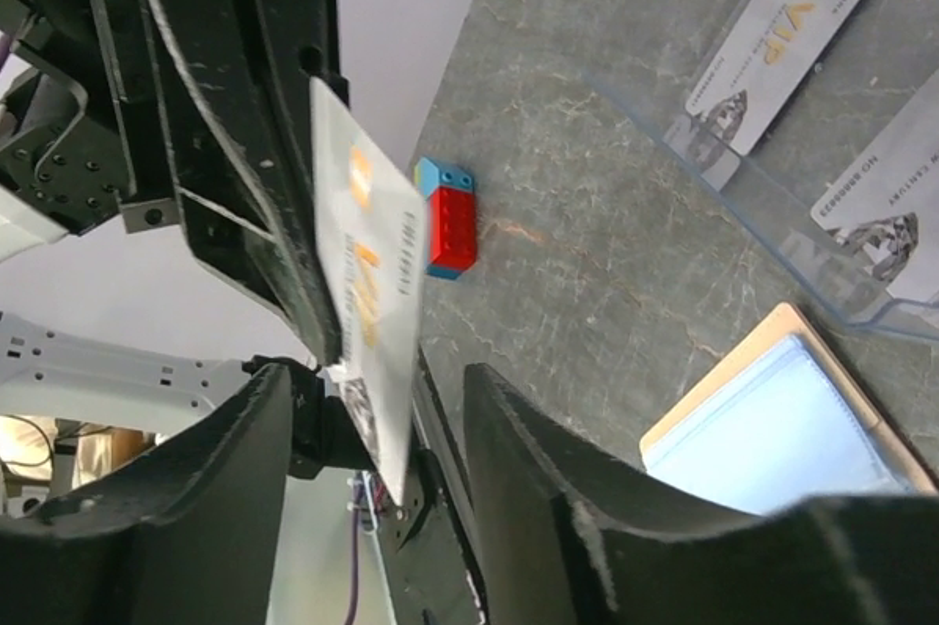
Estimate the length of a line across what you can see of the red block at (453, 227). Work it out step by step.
Real size: about 6.6 cm
Endpoints: (453, 189), (453, 269)
Size in the image = 269 - 189 = 80 px
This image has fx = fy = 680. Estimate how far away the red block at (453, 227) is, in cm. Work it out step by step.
Depth = focal length * real size / size in the image = 680 * 6.6 / 80 = 56.1 cm
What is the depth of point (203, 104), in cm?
17.7
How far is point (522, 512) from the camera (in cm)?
7.7
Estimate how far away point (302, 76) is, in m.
0.183
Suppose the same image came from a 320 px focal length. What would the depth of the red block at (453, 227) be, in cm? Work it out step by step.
Depth = focal length * real size / size in the image = 320 * 6.6 / 80 = 26.4 cm
